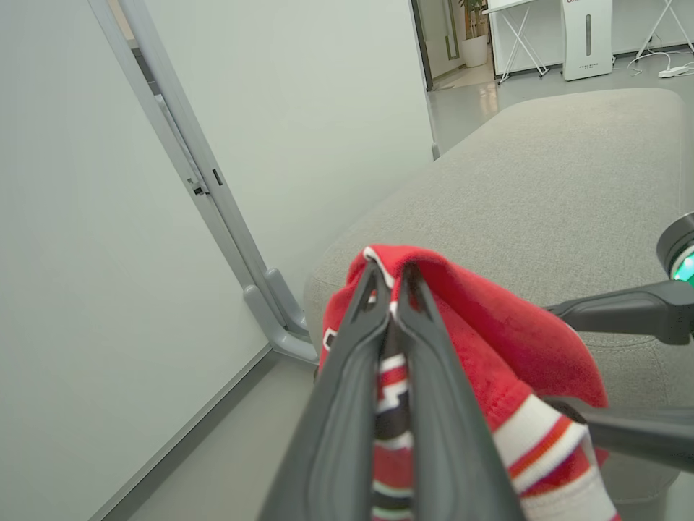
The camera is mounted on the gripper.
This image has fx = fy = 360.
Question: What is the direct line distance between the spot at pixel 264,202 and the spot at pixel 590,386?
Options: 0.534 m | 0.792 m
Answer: 0.792 m

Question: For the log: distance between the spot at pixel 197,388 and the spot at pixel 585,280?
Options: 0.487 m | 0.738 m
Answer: 0.738 m

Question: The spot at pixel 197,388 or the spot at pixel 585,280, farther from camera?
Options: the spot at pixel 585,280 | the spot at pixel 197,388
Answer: the spot at pixel 197,388

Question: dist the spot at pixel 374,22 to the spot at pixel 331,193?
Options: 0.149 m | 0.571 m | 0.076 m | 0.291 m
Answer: 0.571 m

